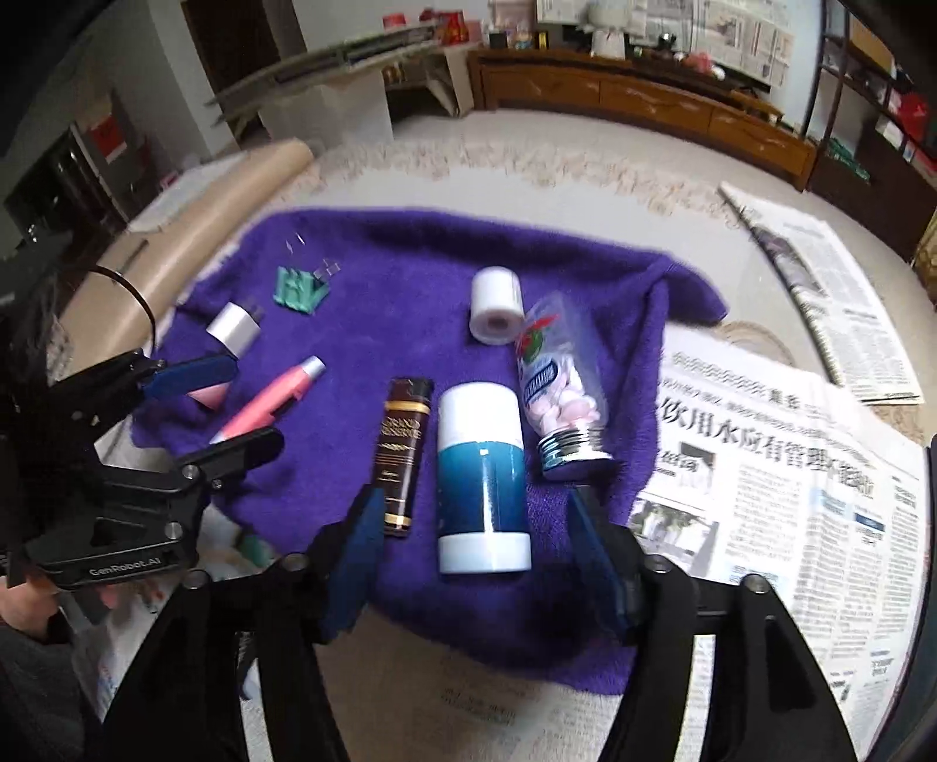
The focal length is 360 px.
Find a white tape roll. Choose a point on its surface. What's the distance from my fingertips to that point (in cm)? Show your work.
Where the fingertips would meet: at (478, 500), depth ≈ 12.9 cm
White tape roll: at (496, 321), depth ≈ 18.4 cm
Ahead = object depth - fingertip depth = 18.4 - 12.9 = 5.5 cm
Right of the fingertips ≈ 1.0 cm
Down from the fingertips ≈ -7.7 cm
Distance = sqrt(ahead^2 + right^2 + down^2) = sqrt(5.5^2 + 1.0^2 + (-7.7)^2) = 9.5 cm
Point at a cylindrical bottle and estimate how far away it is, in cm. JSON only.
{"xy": [402, 438], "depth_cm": 16.8}
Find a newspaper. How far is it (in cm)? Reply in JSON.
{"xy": [776, 477], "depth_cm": 14.5}
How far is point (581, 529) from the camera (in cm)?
10.0
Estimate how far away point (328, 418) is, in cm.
18.9
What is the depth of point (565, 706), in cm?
11.3
